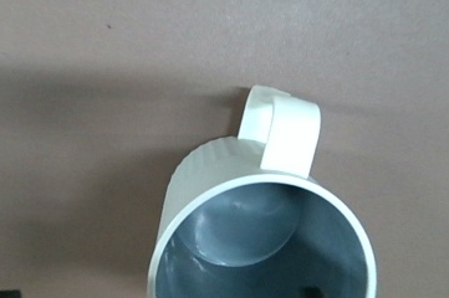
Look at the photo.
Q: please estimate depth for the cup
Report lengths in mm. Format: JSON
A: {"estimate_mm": 254}
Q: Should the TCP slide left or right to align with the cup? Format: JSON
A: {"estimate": "right"}
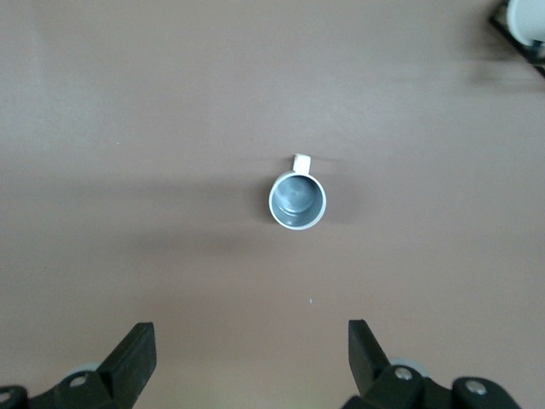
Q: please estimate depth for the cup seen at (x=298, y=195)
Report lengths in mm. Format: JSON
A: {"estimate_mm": 571}
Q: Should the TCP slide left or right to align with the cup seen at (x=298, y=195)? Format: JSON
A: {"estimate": "right"}
